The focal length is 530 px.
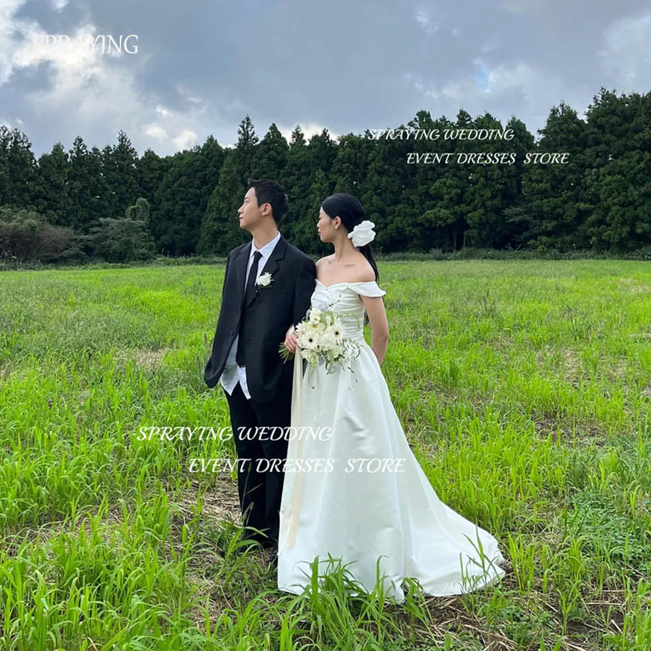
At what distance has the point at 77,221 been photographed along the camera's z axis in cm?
3994

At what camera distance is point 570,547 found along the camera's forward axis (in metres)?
2.52

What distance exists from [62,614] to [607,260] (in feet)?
103

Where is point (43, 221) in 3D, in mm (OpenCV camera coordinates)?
(-18806, -6935, 35500)

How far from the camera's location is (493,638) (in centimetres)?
210

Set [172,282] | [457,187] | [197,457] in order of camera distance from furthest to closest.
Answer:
[457,187], [172,282], [197,457]

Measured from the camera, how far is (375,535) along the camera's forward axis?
2.38 m

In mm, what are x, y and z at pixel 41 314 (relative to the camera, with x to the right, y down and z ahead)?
(-4780, -181, 8961)

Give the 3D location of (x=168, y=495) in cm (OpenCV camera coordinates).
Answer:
(-97, 105, 328)

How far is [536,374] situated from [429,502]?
3264 mm

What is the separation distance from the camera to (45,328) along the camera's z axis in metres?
7.77

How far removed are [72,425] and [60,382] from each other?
1332 mm

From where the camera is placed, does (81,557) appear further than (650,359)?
No

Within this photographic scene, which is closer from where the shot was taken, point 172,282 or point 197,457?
point 197,457

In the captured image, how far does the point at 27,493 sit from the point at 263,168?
4005cm

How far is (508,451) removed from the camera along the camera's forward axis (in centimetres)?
351

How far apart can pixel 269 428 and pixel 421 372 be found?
3.51 m

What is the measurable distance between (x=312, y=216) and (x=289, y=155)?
8.08 metres

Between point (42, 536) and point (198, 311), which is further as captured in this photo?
point (198, 311)

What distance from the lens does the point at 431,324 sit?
8.73 meters

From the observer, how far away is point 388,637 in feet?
6.78

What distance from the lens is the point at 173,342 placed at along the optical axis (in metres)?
7.52

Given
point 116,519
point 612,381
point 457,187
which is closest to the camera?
point 116,519
